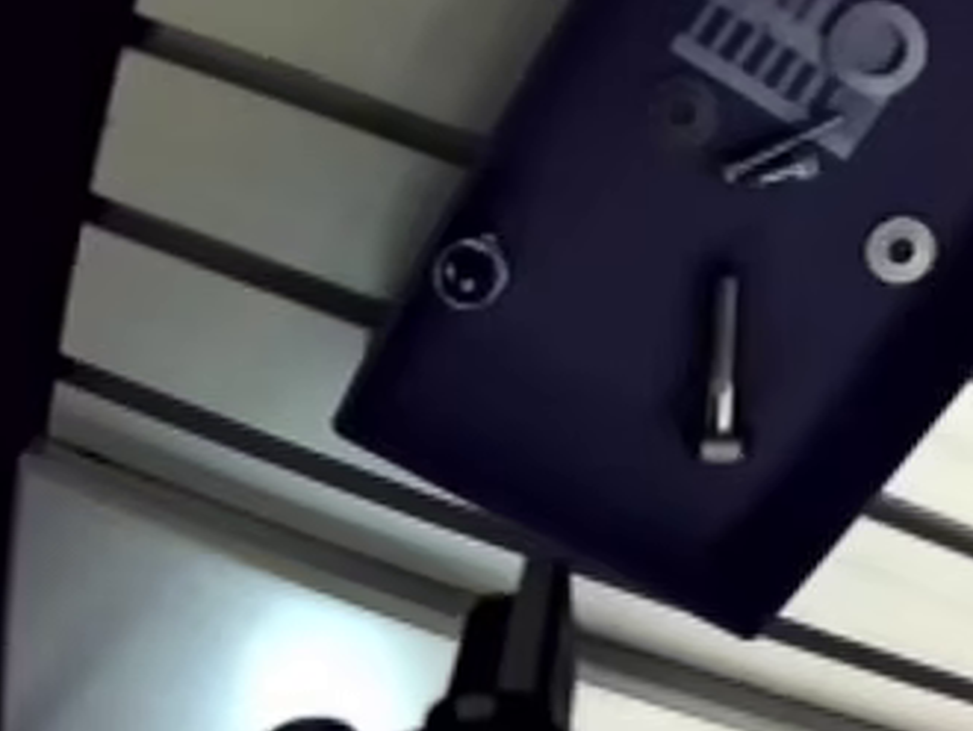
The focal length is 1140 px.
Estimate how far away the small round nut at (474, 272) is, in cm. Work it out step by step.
Real size ≈ 1.9 cm
Edge pixels: (433, 293), (504, 257)
Size in the image = sqrt((504 - 433)^2 + (293 - 257)^2) = 80 px
Distance from the camera = focal length * real size / size in the image = 1140 * 1.9 / 80 = 27.1 cm
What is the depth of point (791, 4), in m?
0.24
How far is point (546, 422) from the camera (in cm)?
29.5
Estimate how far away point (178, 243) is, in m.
0.28
